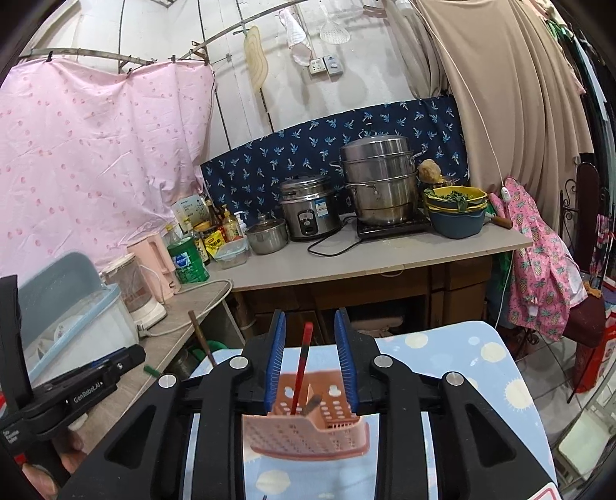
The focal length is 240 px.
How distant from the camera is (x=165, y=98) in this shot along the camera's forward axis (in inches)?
33.33

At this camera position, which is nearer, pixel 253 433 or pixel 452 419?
pixel 452 419

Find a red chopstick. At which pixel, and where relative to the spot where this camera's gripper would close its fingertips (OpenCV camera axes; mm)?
(302, 369), offset (-9, 88, 118)

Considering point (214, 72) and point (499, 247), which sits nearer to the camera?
point (499, 247)

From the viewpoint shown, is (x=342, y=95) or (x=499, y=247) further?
(x=342, y=95)

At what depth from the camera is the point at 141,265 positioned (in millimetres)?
656

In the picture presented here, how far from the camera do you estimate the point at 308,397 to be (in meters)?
0.256

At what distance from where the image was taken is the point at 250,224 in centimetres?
136.5

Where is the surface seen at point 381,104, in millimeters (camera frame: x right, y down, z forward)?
(348, -747, 940)

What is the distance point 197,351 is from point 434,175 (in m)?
1.117

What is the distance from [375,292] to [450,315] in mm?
352

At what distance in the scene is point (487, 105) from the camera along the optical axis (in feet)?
2.223

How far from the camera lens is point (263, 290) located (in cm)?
91.1

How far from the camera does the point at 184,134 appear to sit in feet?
3.376

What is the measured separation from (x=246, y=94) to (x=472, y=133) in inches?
47.65

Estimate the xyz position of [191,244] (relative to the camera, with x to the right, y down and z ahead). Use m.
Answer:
(-0.458, -0.053, 0.846)

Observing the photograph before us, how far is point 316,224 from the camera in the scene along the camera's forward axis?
97.6 cm

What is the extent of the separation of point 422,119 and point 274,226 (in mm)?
885
